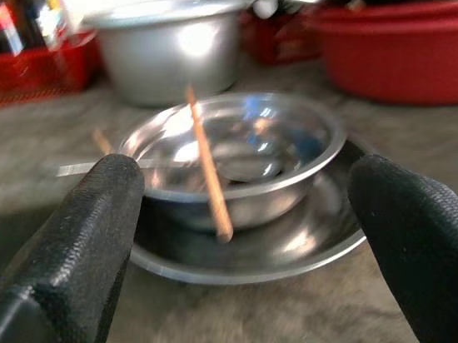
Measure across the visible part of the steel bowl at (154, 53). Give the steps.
Actual size ≈ 18.5 cm
Edge pixels: (104, 59), (237, 44)
Size in pixels = sqrt((237 - 104)^2 + (59 - 44)^2) = 134 px
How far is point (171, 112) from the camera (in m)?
0.28
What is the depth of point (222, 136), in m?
0.28
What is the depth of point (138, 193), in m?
0.09
